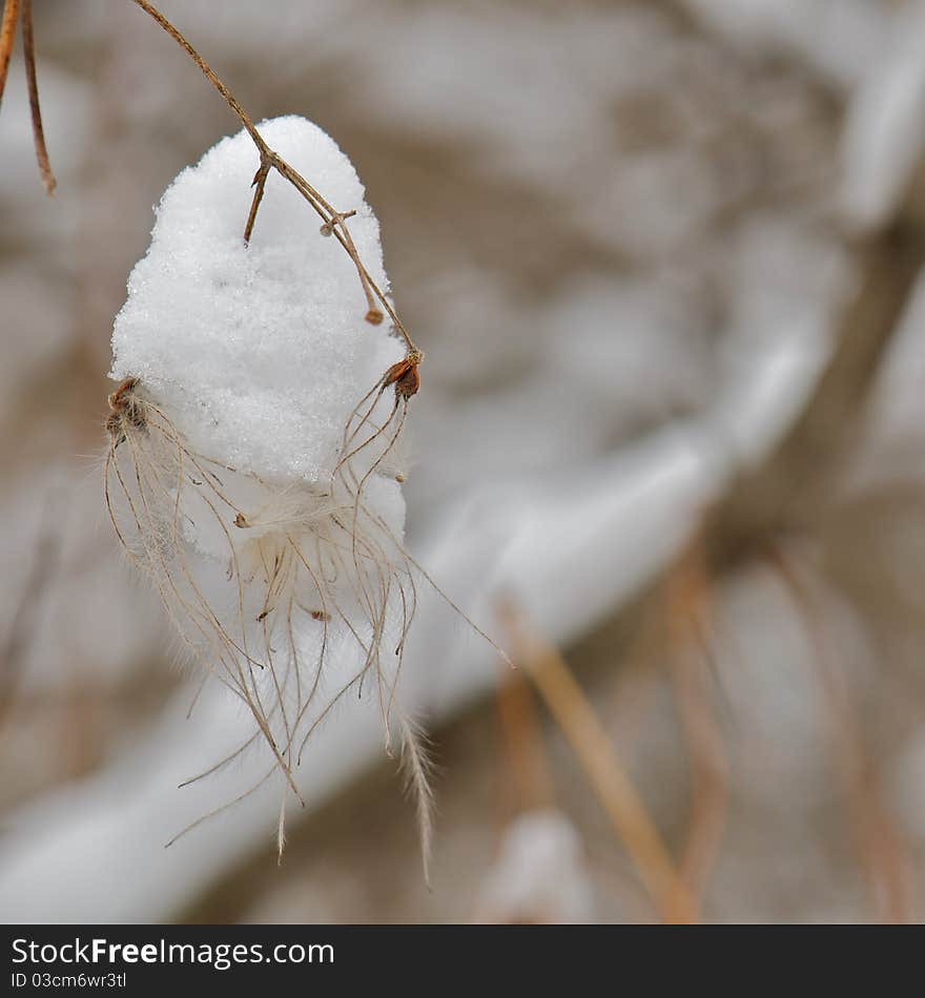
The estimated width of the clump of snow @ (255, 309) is 26 mm.
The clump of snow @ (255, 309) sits 144 mm from the camera.
